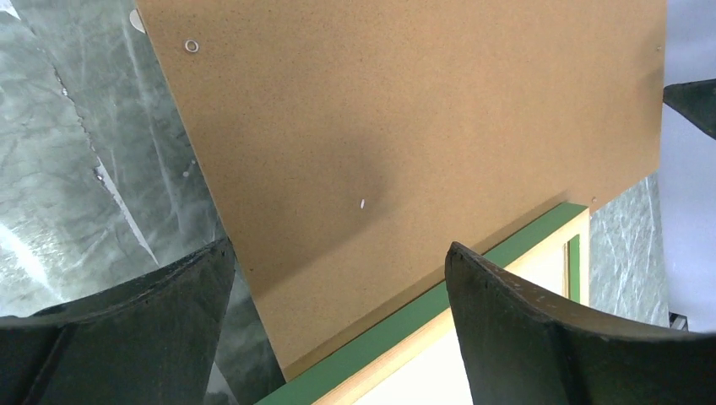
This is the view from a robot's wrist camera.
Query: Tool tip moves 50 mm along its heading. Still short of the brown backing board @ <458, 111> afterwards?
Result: yes
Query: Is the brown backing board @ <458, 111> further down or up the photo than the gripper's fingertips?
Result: up
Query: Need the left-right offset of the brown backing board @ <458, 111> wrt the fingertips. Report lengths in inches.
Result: right by 2.6 in
